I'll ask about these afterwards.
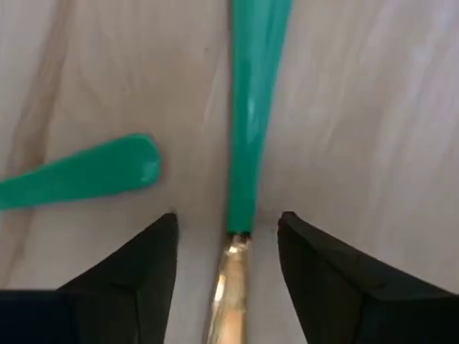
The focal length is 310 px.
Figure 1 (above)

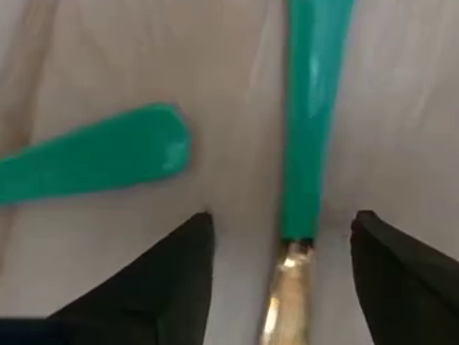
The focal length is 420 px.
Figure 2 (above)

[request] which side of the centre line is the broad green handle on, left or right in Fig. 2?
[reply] Left
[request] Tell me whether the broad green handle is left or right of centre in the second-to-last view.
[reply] Left
